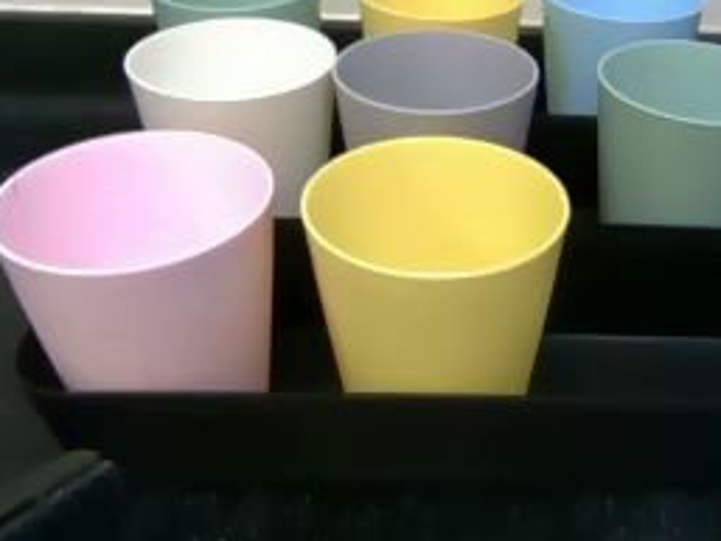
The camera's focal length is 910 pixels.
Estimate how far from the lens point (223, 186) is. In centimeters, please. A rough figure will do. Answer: 29 centimeters, roughly.
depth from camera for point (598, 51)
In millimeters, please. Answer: Close to 381 millimeters.
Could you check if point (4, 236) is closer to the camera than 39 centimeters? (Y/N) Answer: Y
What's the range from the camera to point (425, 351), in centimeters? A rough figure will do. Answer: Roughly 25 centimeters.
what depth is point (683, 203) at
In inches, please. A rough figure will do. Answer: Roughly 12 inches from the viewpoint.
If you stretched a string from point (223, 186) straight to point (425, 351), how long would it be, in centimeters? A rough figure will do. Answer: They're about 9 centimeters apart.
